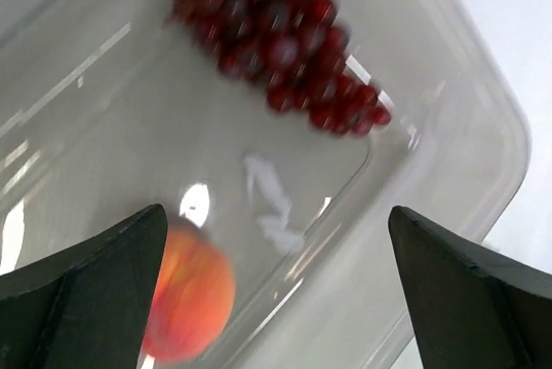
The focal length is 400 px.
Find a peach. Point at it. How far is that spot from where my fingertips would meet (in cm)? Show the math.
Where the fingertips would meet: pixel (280, 218), depth ≈ 14.9 cm
Peach: pixel (196, 285), depth ≈ 24.6 cm
Forward = object depth − fingertip depth = 24.6 − 14.9 = 9.7 cm
Right of the fingertips ≈ -5.3 cm
Down from the fingertips ≈ 5.4 cm
Straight-line distance = √(forward² + right² + down²) = √(9.7² + (-5.3)² + 5.4²) = 12.3 cm
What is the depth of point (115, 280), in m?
0.103
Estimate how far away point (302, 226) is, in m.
0.333
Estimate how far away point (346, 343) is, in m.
0.304
